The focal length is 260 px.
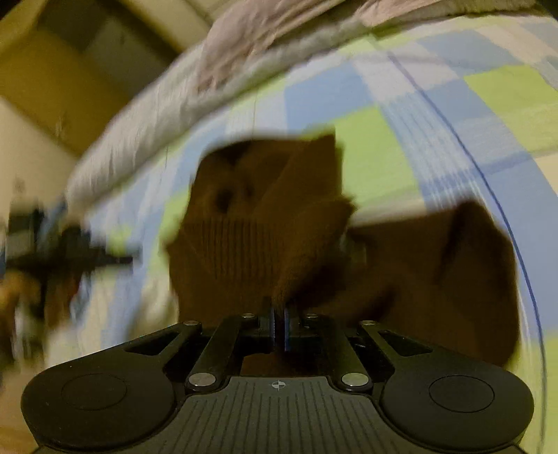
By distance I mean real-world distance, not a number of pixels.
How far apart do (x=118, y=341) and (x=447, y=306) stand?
0.50 m

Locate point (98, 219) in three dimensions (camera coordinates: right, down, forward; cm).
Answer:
(-66.6, -9.1, 79.8)

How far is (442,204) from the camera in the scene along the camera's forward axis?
211 millimetres

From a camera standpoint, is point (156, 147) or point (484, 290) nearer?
point (484, 290)

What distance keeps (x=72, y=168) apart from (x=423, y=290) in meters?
2.19

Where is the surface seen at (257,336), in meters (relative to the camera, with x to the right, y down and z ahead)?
(-0.008, 0.034, 0.091)

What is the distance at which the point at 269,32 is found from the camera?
17.01 inches

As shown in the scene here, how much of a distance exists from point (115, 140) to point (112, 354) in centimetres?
90.4

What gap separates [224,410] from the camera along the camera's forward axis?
0.05 m

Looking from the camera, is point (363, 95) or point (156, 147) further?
point (156, 147)

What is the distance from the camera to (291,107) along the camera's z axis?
1.368ft

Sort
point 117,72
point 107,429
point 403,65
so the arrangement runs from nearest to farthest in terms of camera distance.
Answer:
point 107,429, point 403,65, point 117,72

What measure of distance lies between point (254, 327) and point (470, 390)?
0.258ft

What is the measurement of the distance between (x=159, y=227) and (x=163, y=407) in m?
0.49

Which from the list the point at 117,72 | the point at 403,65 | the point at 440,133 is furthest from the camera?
the point at 117,72

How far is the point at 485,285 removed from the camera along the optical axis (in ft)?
0.46

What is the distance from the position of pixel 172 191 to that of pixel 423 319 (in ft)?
1.70

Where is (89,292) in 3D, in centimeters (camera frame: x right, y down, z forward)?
(-52.0, 13.4, 57.2)

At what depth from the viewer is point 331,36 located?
0.42 meters

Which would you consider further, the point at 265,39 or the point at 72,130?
the point at 72,130

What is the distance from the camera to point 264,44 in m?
0.45

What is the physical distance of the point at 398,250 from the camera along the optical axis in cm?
18.4

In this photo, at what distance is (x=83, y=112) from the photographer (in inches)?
56.66
